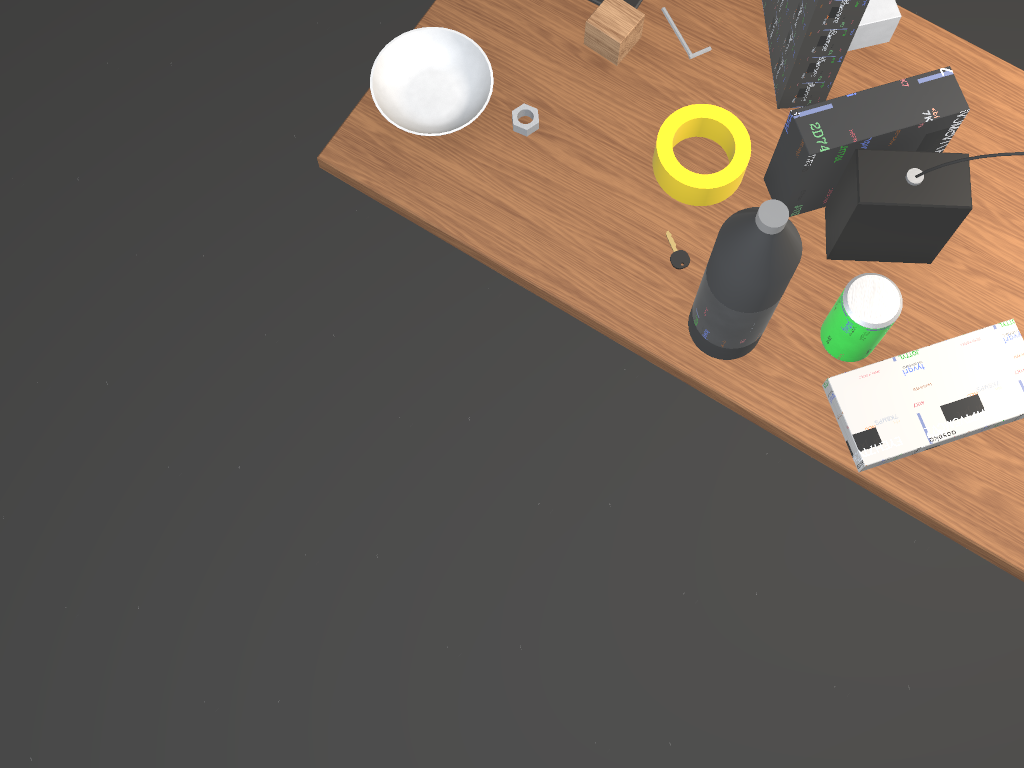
The bottle at <744, 280> has a depth from the camera of 1.4 m.
The photo places the point at <938, 643> at a depth of 2.2 m.
Behind the box at <930, 395>, at a greater camera distance, sits the point at <310, 79>, by 0.9 m.
From the viewpoint of this photo, the hex key at <681, 38> is 1.7 m away.
Measured in 3D, the distance from the point at <466, 678> to the bowl at <431, 81> is 0.9 m.
Looking through the camera, the point at <701, 298> is about 1.5 m away.
Comparing how far the bowl at <431, 81> and the point at <666, 387> are from the camera, the nearer is the bowl at <431, 81>.
Looking through the camera, the point at <532, 507> is about 2.2 m away.
